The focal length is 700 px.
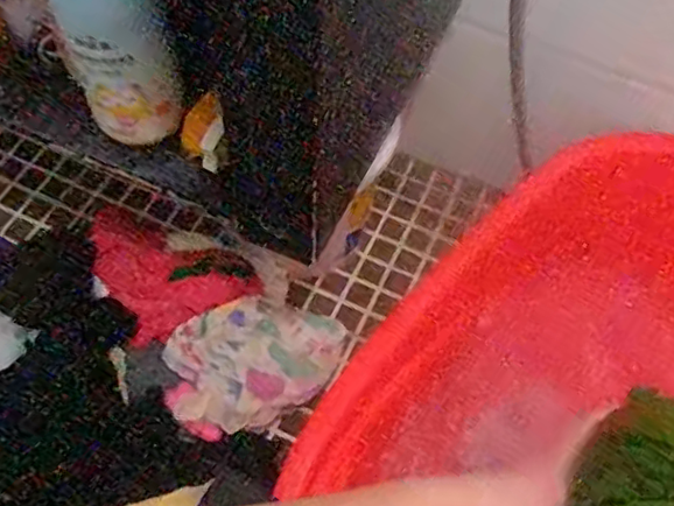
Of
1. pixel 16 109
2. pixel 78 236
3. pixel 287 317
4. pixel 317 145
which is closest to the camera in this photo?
pixel 16 109

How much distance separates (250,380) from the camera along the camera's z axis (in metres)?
0.878

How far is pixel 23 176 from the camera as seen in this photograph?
615mm

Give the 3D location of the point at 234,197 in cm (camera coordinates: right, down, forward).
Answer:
(-11.5, -6.2, 79.2)

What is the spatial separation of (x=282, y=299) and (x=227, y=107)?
385 millimetres

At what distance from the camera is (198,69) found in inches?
26.12

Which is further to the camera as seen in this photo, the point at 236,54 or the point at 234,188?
the point at 234,188

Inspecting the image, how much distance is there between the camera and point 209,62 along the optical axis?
0.663 m

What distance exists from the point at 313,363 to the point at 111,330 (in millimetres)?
265

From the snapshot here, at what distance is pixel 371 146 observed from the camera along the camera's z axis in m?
0.823

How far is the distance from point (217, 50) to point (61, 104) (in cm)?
15.0

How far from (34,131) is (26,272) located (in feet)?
0.519

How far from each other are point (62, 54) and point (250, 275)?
0.428 metres

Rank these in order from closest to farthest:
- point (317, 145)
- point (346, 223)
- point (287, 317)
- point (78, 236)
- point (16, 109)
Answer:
point (16, 109) → point (78, 236) → point (317, 145) → point (287, 317) → point (346, 223)

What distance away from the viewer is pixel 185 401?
2.740 feet

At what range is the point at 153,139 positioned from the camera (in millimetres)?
691

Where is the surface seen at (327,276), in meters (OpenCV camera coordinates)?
(-0.015, 0.036, 1.059)

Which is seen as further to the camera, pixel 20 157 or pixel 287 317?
pixel 287 317

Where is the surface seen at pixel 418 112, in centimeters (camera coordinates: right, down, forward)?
(13.1, -22.7, 113.7)

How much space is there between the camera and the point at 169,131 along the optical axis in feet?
2.286

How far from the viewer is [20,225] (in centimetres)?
64.5

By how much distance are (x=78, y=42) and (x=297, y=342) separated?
1.538 feet

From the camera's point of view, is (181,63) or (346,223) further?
(346,223)
